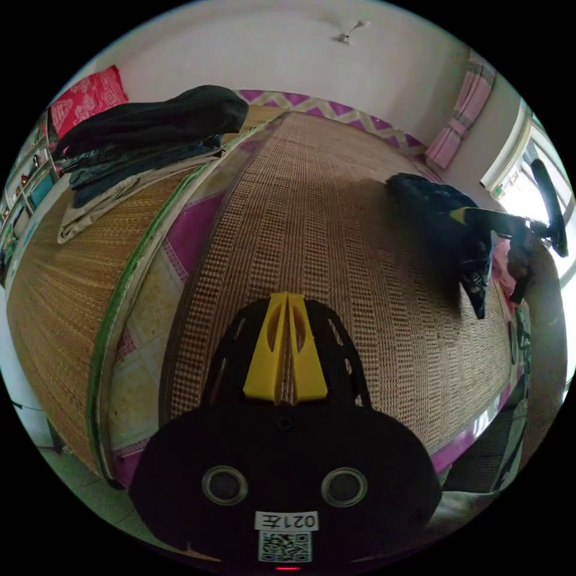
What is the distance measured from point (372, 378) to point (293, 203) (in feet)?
0.90

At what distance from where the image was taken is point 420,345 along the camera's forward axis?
0.19m

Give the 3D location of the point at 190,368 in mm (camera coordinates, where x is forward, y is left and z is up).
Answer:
(140, 98, -74)

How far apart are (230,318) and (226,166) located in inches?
13.43

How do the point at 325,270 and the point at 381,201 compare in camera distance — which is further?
the point at 381,201

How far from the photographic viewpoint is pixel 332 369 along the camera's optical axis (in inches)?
2.76

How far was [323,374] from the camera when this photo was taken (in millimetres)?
69

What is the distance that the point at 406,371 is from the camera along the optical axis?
6.79 inches

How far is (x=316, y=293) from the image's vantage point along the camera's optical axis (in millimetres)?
195

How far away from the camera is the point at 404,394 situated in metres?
0.16

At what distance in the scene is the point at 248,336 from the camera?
8.5 cm

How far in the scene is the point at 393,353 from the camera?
0.588 feet

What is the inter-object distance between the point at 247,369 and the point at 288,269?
149 millimetres

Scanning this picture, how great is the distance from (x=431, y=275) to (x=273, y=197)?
31.8 centimetres

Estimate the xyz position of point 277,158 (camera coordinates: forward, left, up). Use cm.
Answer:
(32.7, 3.1, 32.0)

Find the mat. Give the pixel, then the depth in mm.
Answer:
(336, 240), 239 mm

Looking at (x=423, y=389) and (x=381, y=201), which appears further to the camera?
(x=381, y=201)

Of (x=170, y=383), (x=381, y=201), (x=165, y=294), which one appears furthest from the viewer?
(x=381, y=201)
